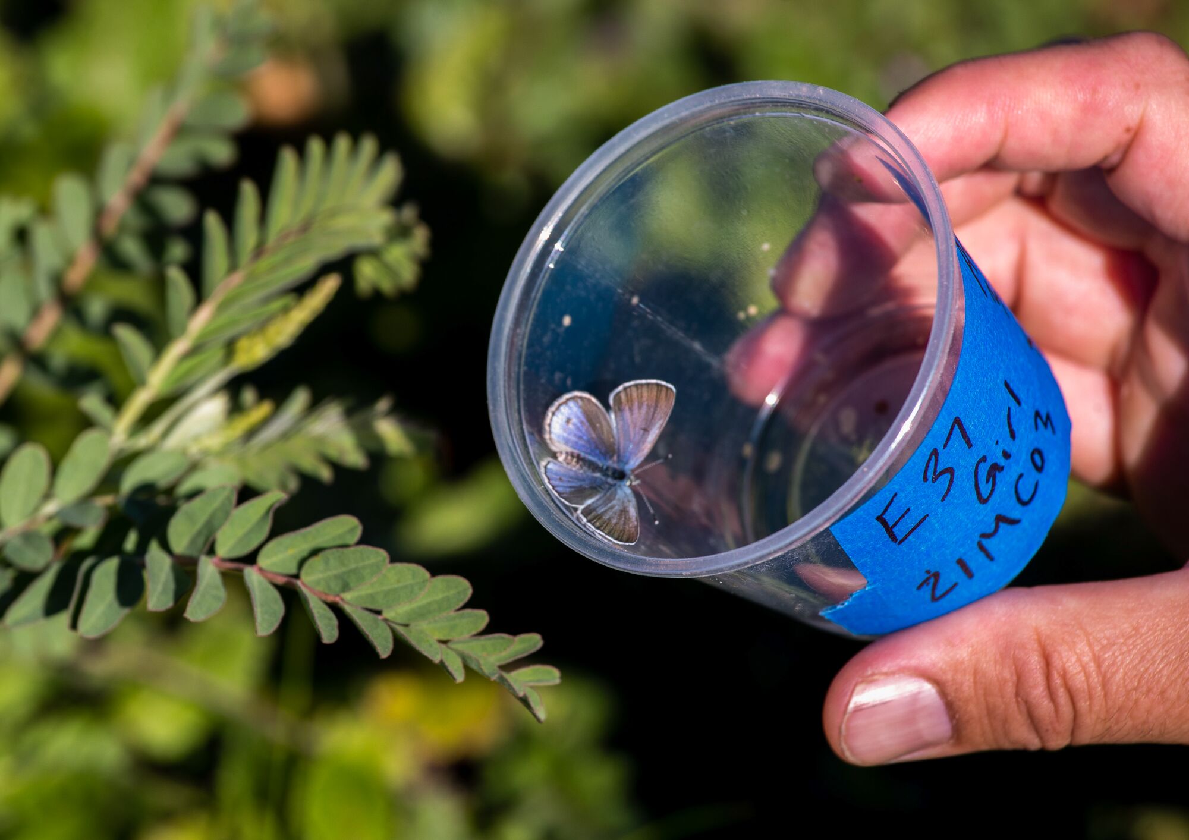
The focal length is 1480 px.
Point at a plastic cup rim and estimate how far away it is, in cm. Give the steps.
Position in the image: (527, 285)
Edge pixels: (551, 531), (890, 124)
Size in the image = √((890 - 551)² + (531 - 124)²) = 530 px
Physical size ≈ 7.4 cm
Depth = focal length × physical size / size in the image = 1480 × 7.4 / 530 = 20.7 cm
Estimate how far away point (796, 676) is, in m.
0.324
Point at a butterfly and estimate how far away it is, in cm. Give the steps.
Position in the image: (604, 453)
Edge pixels: (585, 525), (624, 382)
Size in the image = √((624 - 585)² + (525 - 382)²) = 148 px
Physical size ≈ 2.2 cm
Depth = focal length × physical size / size in the image = 1480 × 2.2 / 148 = 22.0 cm
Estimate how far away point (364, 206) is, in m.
0.243
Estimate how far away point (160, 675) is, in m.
0.294
